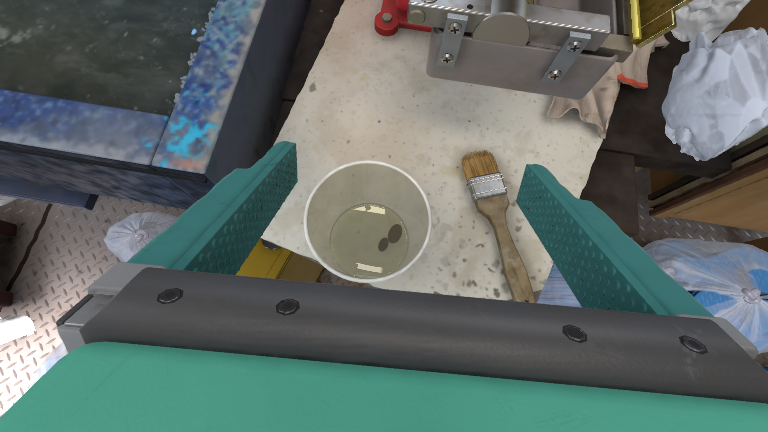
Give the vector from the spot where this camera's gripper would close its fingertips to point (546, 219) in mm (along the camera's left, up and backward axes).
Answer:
(-62, -27, 38)

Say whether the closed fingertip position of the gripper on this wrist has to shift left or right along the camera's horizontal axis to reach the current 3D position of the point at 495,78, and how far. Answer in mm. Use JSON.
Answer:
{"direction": "right", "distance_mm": 62}

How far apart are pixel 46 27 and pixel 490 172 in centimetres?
52.7

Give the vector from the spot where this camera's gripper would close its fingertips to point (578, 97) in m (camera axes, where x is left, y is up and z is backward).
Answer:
(-0.122, 0.058, -0.044)

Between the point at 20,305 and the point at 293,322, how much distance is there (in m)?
1.350

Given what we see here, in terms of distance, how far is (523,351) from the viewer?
0.068 m

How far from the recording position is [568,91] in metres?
0.246

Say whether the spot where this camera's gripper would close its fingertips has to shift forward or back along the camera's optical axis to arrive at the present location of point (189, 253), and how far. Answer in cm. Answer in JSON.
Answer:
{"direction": "back", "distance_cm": 10.2}

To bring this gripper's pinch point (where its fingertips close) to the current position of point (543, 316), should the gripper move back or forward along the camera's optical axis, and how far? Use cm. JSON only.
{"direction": "back", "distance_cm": 13.0}

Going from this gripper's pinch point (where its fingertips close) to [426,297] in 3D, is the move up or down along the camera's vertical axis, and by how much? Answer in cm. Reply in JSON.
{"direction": "down", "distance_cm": 4.3}

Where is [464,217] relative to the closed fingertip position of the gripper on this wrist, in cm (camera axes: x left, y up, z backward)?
(-7.4, -2.7, -18.5)

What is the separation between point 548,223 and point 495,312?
0.106m

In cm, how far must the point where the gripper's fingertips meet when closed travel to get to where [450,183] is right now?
20.7

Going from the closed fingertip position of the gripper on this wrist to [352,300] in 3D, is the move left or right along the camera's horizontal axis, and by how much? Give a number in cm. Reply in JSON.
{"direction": "left", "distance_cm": 2.1}

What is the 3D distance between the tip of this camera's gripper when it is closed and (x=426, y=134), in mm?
231

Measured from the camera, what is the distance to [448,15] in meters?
0.204

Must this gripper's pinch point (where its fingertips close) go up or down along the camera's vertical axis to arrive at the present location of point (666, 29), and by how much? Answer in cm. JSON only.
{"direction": "up", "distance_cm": 7.8}

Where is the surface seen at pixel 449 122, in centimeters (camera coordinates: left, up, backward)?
(-7.9, 11.2, -42.9)

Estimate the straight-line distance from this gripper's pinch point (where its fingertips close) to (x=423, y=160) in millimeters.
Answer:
212

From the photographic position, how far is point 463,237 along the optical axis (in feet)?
1.262
